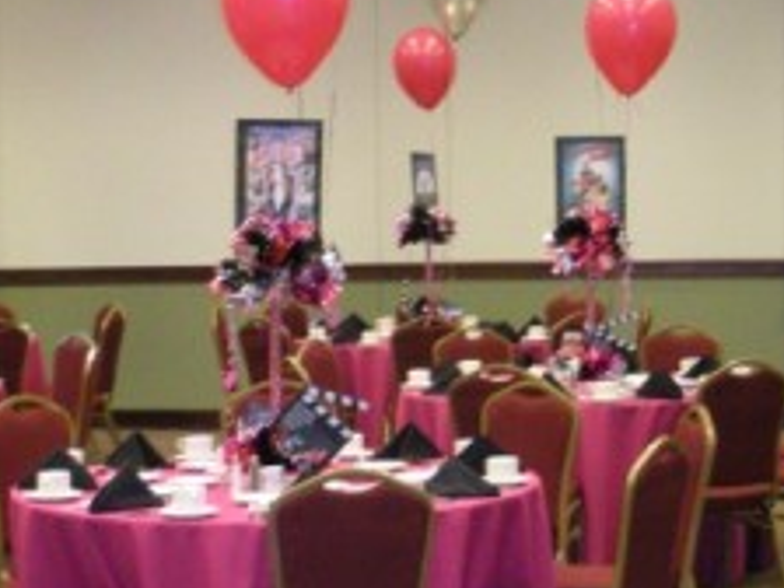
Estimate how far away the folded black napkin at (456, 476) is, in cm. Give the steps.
Edges: (427, 491), (495, 486)
Physical size ≈ 18.7 cm
Size in the image = sqrt((495 - 427)^2 + (491 - 486)^2) = 68 px
Focal length ≈ 1970 px
Depth = focal length * physical size / size in the image = 1970 * 18.7 / 68 = 541.8 cm
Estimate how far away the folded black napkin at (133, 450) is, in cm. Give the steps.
Edges: (106, 459), (167, 459)
Physical size ≈ 18.2 cm
Size in the image = 167 - 106 = 61 px
Depth = focal length * physical size / size in the image = 1970 * 18.2 / 61 = 587.8 cm
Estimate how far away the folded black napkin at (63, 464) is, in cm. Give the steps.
Edges: (24, 478), (96, 483)
Physical size ≈ 20.6 cm
Size in the image = sqrt((96 - 24)^2 + (483 - 478)^2) = 72 px
Depth = focal length * physical size / size in the image = 1970 * 20.6 / 72 = 563.6 cm
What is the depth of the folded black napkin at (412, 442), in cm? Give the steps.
Edges: (374, 453), (442, 453)
Physical size ≈ 20.8 cm
Size in the image = 442 - 374 = 68 px
Depth = focal length * physical size / size in the image = 1970 * 20.8 / 68 = 602.6 cm
